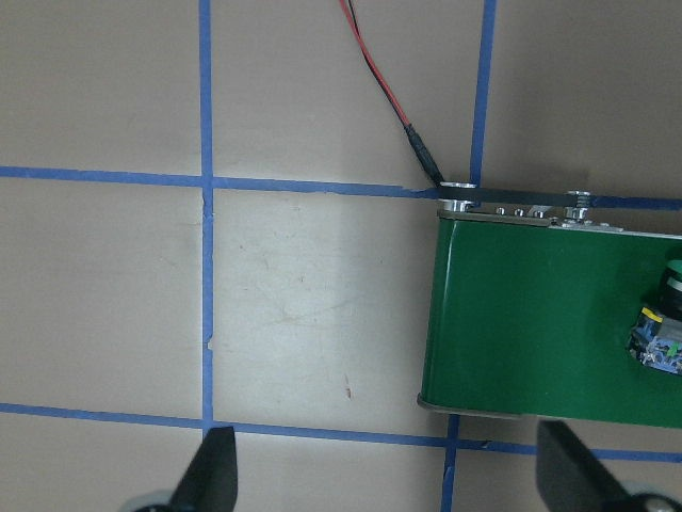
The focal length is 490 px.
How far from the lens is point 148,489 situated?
0.507 meters

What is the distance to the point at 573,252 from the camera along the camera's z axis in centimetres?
36.9

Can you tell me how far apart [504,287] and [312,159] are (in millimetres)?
196

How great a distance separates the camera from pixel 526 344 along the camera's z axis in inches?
15.09

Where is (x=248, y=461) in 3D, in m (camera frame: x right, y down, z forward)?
(-0.095, 0.204, 0.495)

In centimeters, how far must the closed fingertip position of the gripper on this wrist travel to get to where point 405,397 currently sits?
32.5

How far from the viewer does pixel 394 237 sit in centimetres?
44.7

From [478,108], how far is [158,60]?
28.2 centimetres

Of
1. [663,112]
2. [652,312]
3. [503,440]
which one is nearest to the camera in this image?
[652,312]

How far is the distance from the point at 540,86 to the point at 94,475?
1.867 ft

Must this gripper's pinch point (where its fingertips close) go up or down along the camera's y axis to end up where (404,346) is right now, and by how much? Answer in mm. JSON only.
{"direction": "down", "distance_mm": 25}

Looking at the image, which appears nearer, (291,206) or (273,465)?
(291,206)

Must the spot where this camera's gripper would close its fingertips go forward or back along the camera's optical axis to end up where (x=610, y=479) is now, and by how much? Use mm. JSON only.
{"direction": "back", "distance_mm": 49}

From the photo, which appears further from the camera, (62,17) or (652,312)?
(62,17)

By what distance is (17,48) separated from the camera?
43.7cm

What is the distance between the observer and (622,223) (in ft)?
1.422

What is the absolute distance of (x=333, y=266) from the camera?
0.455 m

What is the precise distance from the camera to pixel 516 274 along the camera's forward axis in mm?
375

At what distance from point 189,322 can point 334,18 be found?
0.304m

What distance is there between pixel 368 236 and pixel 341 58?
0.509 feet

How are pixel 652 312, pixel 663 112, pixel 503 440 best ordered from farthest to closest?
pixel 503 440 > pixel 663 112 > pixel 652 312

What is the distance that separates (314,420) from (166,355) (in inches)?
6.19

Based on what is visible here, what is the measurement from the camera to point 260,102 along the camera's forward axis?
1.422ft

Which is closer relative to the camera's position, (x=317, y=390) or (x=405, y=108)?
(x=405, y=108)

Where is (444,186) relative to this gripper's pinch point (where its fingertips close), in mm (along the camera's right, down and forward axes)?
(63, -111, 209)

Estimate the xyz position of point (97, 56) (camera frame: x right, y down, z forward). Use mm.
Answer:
(-217, -178, 434)

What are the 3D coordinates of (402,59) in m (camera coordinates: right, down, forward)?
(0.050, -0.169, 0.420)
